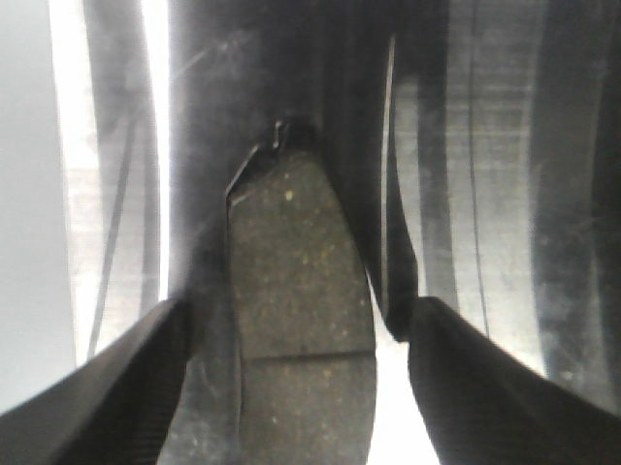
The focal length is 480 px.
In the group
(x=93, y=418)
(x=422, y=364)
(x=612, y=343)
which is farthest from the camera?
(x=612, y=343)

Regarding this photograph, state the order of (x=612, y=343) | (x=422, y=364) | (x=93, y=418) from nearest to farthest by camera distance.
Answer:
(x=93, y=418)
(x=422, y=364)
(x=612, y=343)

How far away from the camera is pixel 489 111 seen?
0.118m

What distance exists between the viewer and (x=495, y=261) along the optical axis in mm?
126

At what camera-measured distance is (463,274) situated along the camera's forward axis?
0.126 m

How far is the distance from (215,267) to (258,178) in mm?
27

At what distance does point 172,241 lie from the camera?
4.73 inches

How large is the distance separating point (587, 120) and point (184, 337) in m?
0.115

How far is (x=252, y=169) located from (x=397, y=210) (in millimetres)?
38

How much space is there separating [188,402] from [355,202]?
69 mm

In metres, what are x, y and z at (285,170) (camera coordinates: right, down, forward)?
(-0.003, -0.010, 0.111)

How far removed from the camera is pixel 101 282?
0.122 metres

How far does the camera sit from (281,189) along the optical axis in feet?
0.368

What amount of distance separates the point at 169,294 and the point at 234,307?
18mm

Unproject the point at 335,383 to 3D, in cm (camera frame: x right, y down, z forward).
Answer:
(0.9, 4.2, 11.9)

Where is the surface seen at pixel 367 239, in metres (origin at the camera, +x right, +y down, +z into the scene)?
(0.018, 0.007, 0.123)

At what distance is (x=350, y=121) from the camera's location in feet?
0.384

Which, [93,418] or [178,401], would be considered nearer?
[93,418]

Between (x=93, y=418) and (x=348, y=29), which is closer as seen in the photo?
(x=93, y=418)

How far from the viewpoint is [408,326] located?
0.124m

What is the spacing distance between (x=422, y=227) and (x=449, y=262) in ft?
0.040

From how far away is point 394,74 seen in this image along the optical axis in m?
0.115

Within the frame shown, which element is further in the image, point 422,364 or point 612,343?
point 612,343
